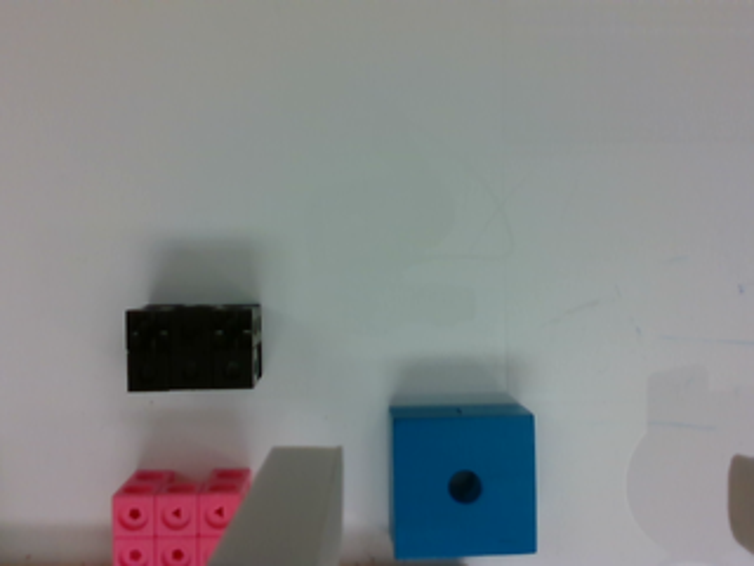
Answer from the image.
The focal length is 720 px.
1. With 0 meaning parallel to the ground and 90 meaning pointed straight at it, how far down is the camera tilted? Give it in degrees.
approximately 87 degrees
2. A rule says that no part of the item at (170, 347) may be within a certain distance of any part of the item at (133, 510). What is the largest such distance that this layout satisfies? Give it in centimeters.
approximately 4.7 centimetres
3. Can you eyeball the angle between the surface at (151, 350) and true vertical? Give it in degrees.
approximately 86 degrees
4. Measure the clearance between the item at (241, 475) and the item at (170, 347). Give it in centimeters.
approximately 5.0 centimetres
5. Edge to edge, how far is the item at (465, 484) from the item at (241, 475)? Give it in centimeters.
approximately 7.1 centimetres
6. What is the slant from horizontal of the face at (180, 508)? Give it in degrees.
approximately 9 degrees
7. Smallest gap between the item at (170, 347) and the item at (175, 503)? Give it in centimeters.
approximately 4.6 centimetres
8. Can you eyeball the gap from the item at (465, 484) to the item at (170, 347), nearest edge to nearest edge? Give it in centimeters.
approximately 6.8 centimetres
